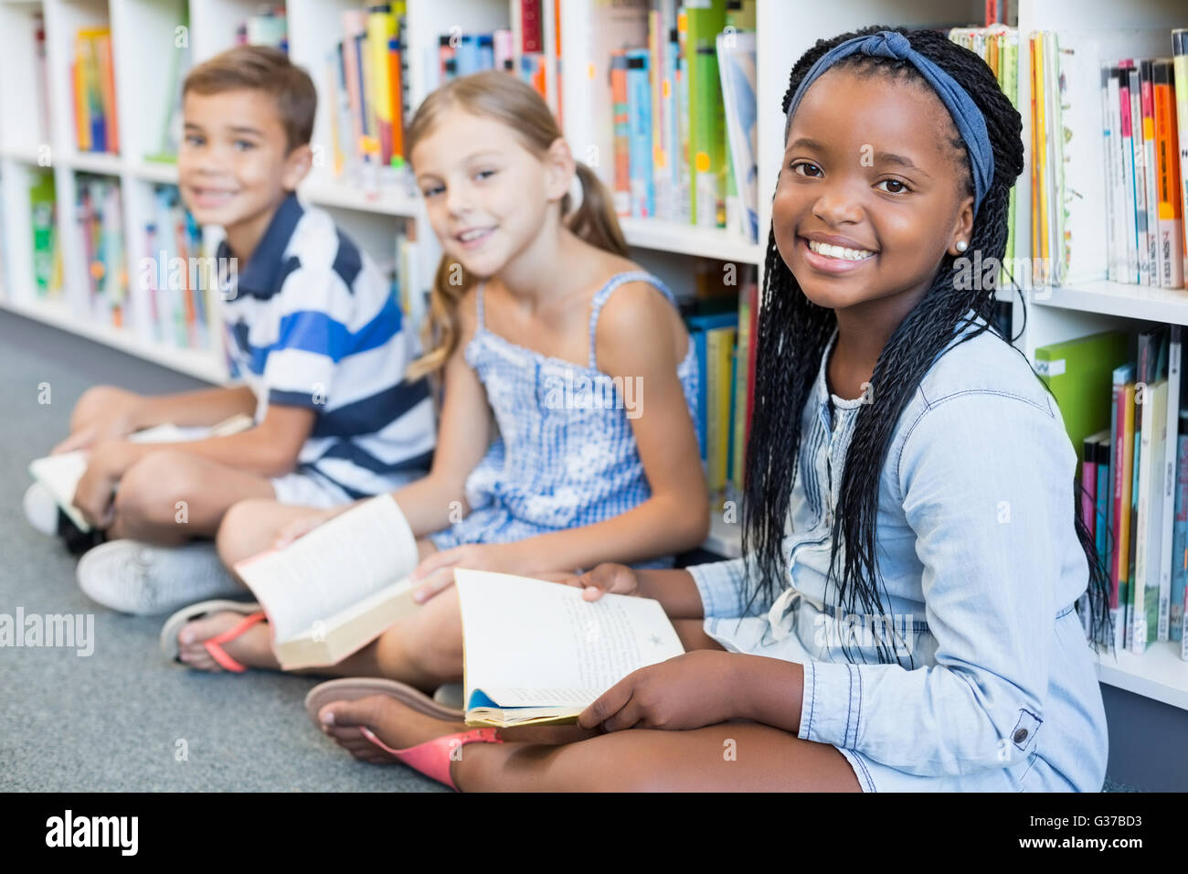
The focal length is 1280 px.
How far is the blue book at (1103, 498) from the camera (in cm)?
113.5
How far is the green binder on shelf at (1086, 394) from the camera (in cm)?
114.7
